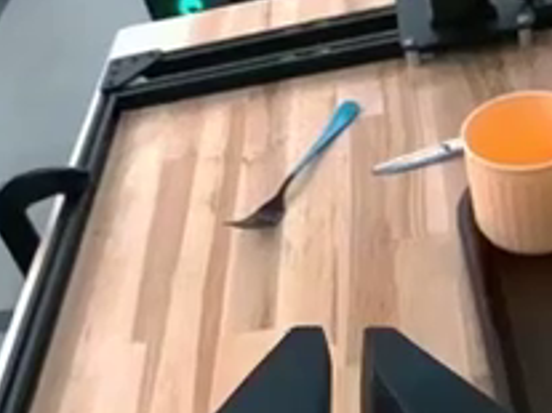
Operator: Looking at this photo, what's the depth of the knife at pixel 417,158?
A: 74 cm B: 42 cm C: 232 cm D: 131 cm
Robot: A
Operator: Which of these is closer to the viewer: point 1,403 or point 153,115?
A: point 1,403 B: point 153,115
Robot: A
Operator: How far from the camera would you say point 345,137 is?
A: 79 cm B: 46 cm C: 138 cm
Robot: A
Operator: Say whether point 382,139 sits closer to the lens than point 257,89 does.
A: Yes B: No
Robot: A
Operator: Depth of point 510,30 from the viewer?
A: 43 cm B: 83 cm
Robot: B
Operator: Estimate the camera's range to point 438,99.
A: 49 cm B: 80 cm
Robot: B
